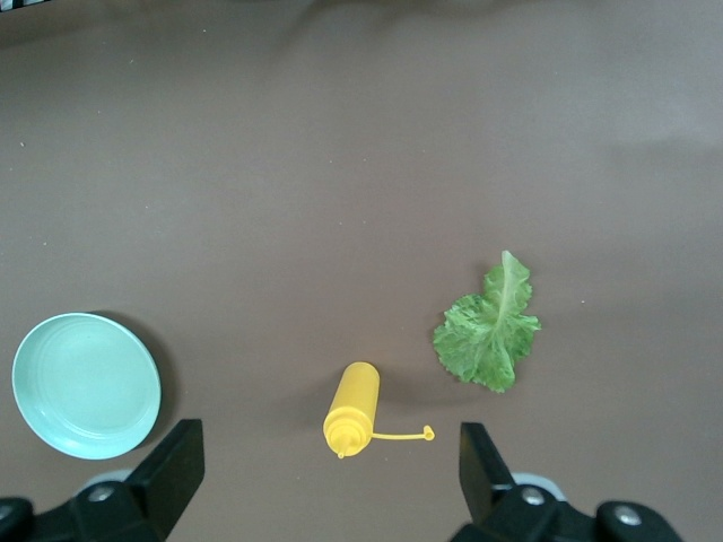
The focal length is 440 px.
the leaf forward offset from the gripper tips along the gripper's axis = 350 millimeters.
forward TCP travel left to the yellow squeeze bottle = 236 millimeters.
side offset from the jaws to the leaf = 159 millimeters to the right.
